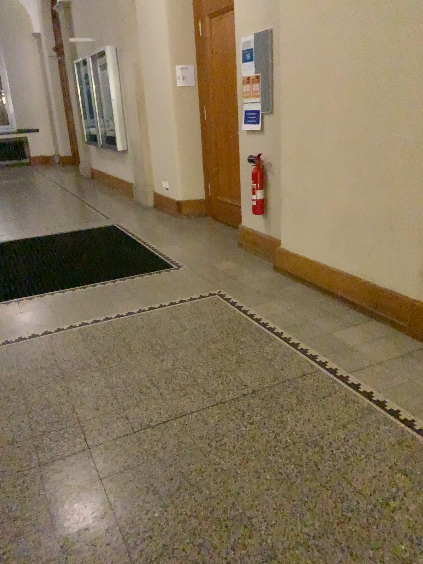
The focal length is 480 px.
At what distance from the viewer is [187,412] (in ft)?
7.29

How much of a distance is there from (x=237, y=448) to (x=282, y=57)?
2.69 metres

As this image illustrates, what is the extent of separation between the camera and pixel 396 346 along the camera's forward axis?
8.83 ft

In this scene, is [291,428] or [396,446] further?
[291,428]

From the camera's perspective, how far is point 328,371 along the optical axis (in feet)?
8.12

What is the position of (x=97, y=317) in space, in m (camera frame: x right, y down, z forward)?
(-0.78, 0.24, 3.28)

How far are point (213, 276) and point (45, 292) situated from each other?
135cm

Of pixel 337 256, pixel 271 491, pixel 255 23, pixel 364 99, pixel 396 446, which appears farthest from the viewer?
pixel 255 23

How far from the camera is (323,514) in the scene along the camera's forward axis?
5.37 ft

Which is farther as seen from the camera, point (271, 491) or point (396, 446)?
point (396, 446)

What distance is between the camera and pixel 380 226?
288 cm

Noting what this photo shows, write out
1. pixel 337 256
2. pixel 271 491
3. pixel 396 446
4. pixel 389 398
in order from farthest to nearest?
pixel 337 256 > pixel 389 398 > pixel 396 446 > pixel 271 491

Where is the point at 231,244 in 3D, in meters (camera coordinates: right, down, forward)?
(0.19, -0.37, 4.78)

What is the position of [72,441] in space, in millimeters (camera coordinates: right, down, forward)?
(-593, 682, 2060)

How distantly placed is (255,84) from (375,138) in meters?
1.55

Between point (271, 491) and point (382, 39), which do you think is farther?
point (382, 39)

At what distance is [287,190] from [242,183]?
37.1 inches

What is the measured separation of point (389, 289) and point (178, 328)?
51.7 inches

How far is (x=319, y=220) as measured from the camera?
340 centimetres

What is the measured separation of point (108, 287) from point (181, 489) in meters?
2.27

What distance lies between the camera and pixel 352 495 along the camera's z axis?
1.70m

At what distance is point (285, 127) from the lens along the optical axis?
3519mm

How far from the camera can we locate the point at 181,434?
207cm
